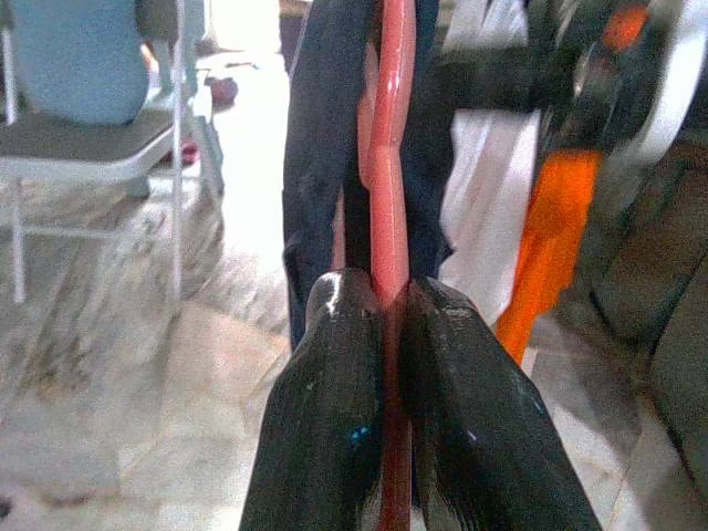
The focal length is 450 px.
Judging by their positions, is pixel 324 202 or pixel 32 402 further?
pixel 32 402

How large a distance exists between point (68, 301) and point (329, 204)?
124.4cm

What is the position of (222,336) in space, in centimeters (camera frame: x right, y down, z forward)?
(-32.1, 17.4, 107.2)

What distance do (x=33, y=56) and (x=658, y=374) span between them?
1528mm

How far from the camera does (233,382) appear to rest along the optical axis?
0.98 m

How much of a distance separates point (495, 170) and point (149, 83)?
0.85 m

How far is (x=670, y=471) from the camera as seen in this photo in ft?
2.92

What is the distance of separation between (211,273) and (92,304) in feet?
0.98

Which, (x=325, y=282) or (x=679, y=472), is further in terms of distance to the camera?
(x=679, y=472)

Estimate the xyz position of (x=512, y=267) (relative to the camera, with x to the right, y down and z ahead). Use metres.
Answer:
(0.267, 0.006, 0.774)

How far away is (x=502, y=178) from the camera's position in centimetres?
71.3

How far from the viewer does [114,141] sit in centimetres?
97.2

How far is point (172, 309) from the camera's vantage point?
1133mm

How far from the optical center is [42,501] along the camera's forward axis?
0.80 metres

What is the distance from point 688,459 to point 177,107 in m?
1.31

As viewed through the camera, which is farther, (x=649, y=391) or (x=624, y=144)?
(x=649, y=391)

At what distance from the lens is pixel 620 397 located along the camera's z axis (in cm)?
101.1

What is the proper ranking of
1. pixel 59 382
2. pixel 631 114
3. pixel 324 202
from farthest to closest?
1. pixel 59 382
2. pixel 631 114
3. pixel 324 202

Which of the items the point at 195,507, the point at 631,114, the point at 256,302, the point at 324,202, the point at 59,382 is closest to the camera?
the point at 324,202

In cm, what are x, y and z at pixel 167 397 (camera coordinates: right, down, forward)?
(-39.9, 28.2, 94.3)

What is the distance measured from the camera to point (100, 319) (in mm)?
1096

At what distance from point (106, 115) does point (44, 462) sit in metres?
0.73

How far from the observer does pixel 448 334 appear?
0.07m
